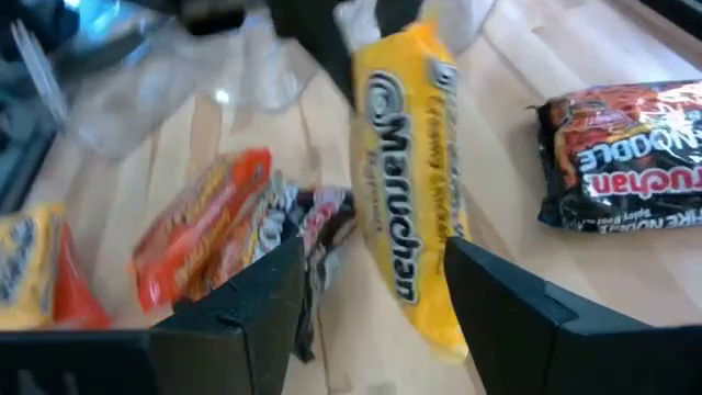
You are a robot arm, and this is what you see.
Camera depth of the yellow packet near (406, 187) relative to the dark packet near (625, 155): closer.
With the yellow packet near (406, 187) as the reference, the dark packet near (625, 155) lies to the right in the picture.
